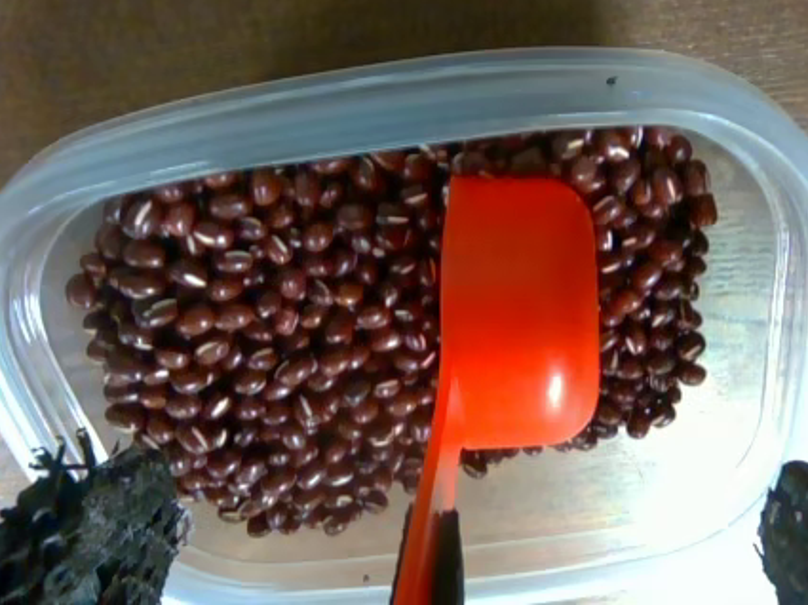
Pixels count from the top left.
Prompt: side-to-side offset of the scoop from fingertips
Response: right by 0.7 cm

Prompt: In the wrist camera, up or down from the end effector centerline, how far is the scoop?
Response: up by 0.3 cm

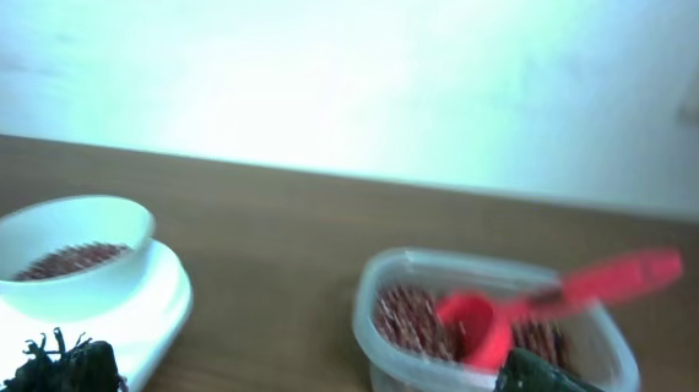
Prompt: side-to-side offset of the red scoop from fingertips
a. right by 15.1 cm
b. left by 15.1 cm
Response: a.

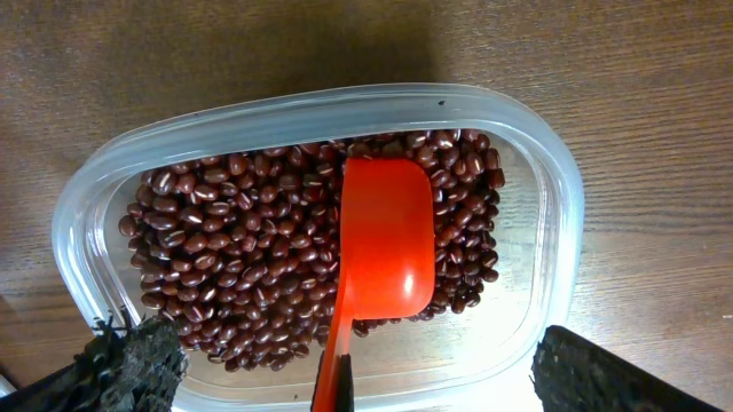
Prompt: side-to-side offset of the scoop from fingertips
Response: right by 0.7 cm

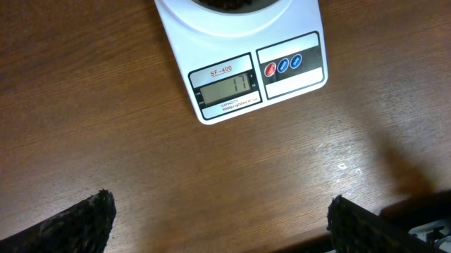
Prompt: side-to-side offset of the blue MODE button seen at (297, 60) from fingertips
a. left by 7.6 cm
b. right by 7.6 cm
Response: b.

